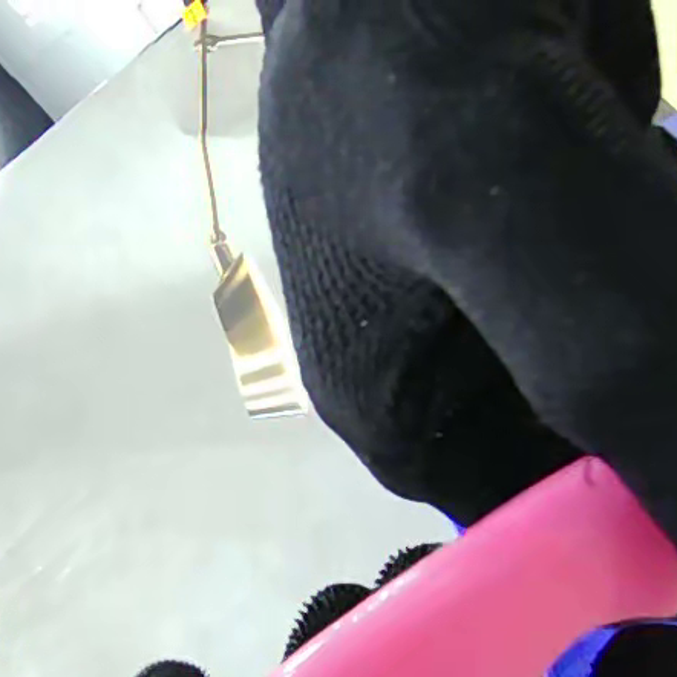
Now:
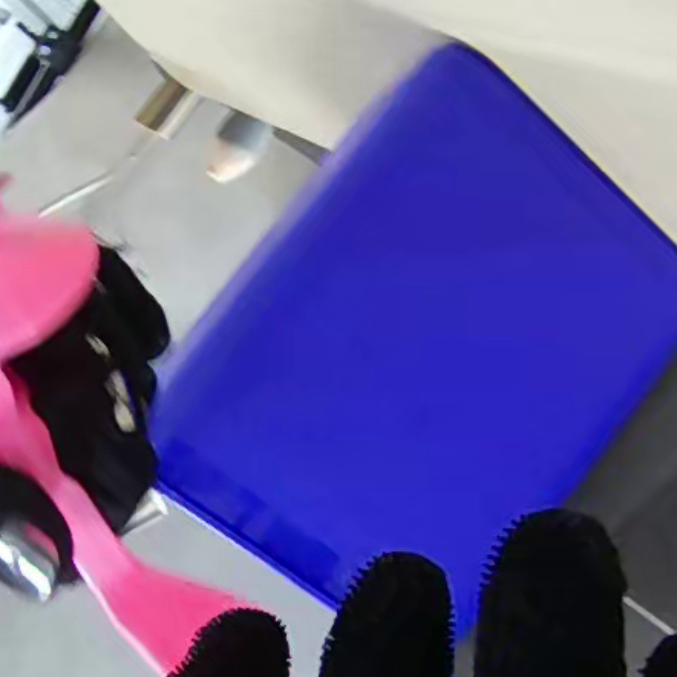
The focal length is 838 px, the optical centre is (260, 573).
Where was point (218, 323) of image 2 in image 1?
hidden
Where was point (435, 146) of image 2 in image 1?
out of view
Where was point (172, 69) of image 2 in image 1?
out of view
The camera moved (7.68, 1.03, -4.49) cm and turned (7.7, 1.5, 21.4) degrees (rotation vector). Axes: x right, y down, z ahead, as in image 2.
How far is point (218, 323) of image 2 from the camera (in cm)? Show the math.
In image 1: hidden, so can't triangulate
Depth by eye ≈ 40.3 cm
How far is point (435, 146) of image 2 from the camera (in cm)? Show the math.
In image 1: out of view, so can't triangulate
Depth by eye ≈ 38.4 cm
